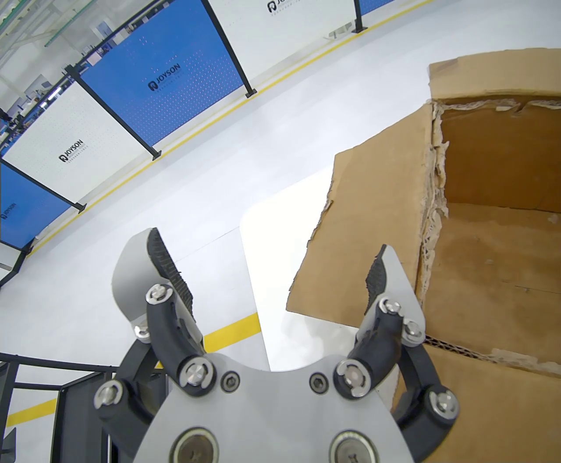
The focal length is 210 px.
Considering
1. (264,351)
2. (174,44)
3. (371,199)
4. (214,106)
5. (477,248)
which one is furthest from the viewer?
(214,106)

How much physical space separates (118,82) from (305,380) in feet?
10.006

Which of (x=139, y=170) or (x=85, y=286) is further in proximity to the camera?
(x=139, y=170)

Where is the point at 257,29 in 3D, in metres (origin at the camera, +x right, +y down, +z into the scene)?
(-0.155, -2.125, 2.035)

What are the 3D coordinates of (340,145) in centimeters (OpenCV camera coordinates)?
(46.7, -62.6, 142.3)

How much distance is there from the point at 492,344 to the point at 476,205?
18.6cm

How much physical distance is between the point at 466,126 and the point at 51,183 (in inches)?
151.77

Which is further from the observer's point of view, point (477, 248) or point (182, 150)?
point (182, 150)

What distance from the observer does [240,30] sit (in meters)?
2.009

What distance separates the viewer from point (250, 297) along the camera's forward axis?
1.141m

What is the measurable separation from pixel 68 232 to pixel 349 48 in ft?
13.019

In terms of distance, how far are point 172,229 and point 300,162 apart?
1.135m

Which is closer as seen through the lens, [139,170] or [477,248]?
[477,248]

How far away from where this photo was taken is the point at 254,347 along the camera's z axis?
1012 mm

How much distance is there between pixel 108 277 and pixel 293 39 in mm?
2996

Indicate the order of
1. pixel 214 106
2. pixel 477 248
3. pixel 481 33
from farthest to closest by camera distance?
pixel 214 106
pixel 481 33
pixel 477 248

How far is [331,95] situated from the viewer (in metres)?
1.762

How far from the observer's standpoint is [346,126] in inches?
58.78

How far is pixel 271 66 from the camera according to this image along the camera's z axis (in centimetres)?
232.9

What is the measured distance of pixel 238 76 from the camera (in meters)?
2.317

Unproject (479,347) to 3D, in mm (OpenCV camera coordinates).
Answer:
(220, 117, 206)

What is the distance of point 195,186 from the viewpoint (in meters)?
1.879

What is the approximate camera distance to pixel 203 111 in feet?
8.194
